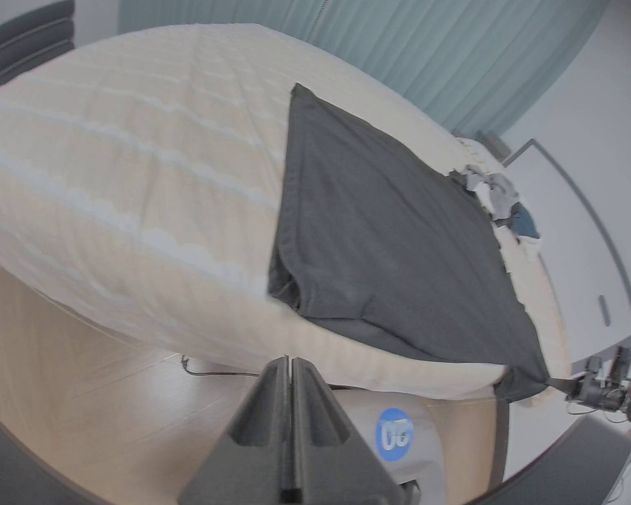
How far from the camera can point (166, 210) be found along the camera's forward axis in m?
0.13

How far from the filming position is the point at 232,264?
144 mm

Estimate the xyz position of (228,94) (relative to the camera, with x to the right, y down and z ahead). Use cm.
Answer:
(-11.9, -22.8, 24.8)

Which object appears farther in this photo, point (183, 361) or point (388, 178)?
point (183, 361)

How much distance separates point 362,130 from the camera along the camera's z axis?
1.239 feet

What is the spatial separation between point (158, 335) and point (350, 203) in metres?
0.24

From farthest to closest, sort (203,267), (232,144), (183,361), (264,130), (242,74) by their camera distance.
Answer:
1. (183,361)
2. (242,74)
3. (264,130)
4. (232,144)
5. (203,267)

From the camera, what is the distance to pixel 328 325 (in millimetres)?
163

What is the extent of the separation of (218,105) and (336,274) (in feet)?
0.83

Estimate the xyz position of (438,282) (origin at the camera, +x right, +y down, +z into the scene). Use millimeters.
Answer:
(161, 38, 261)

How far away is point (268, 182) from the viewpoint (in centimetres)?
19.5

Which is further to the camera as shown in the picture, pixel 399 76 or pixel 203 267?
pixel 399 76

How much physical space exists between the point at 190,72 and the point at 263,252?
336mm

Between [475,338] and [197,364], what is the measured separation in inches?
21.41

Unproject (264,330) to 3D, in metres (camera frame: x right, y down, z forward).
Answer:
(-0.039, 0.061, 0.158)

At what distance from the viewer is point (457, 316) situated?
25.1cm

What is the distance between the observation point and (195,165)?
164 mm

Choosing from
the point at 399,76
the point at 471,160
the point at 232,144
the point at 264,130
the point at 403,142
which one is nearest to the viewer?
the point at 232,144

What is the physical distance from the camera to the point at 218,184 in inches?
6.55

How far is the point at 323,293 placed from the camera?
0.16m

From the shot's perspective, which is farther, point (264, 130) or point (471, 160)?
point (471, 160)

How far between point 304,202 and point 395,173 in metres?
0.23

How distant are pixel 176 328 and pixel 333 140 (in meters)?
0.31
